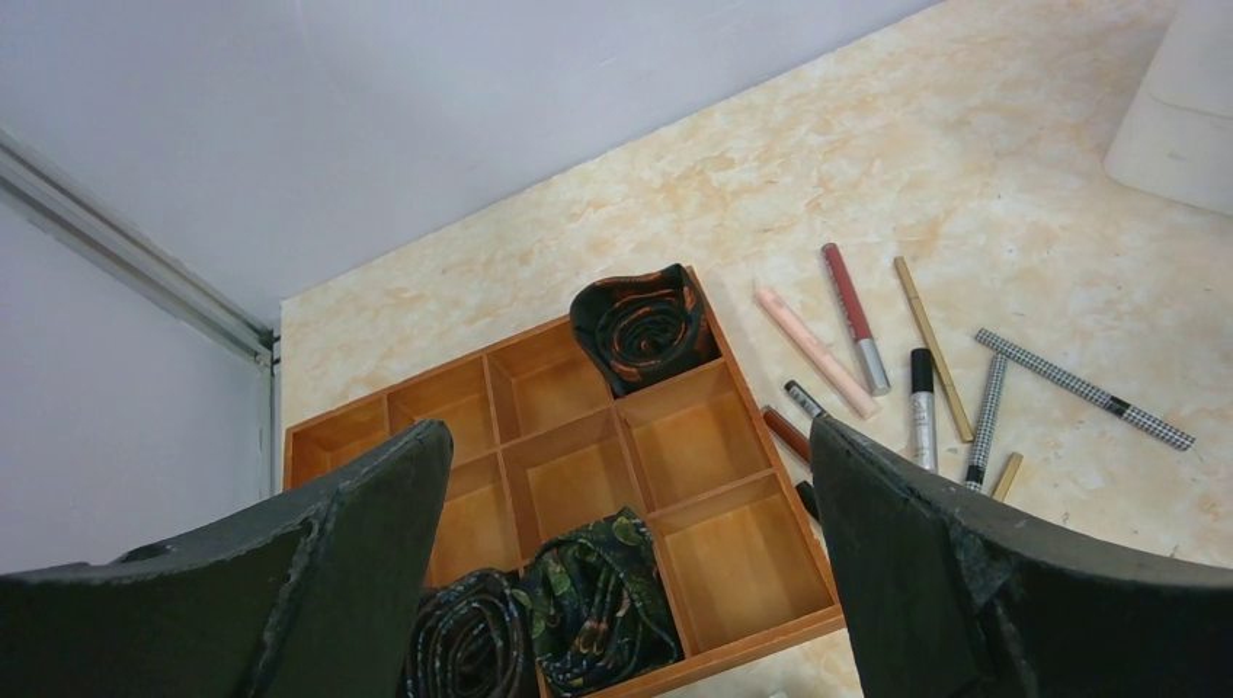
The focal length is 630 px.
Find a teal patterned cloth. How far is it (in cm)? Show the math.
Pixel: (588, 589)
Edge pixels: (531, 628), (661, 581)
Size in the image = √((661 − 531)² + (628 − 581)²) = 138 px
Physical size ≈ 7.7 cm
Depth = focal length × physical size / size in the image = 630 × 7.7 / 138 = 35.2 cm
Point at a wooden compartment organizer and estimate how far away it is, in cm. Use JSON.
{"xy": [572, 454], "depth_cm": 46.5}
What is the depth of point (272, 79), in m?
0.49
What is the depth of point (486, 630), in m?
0.36
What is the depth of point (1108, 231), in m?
0.45
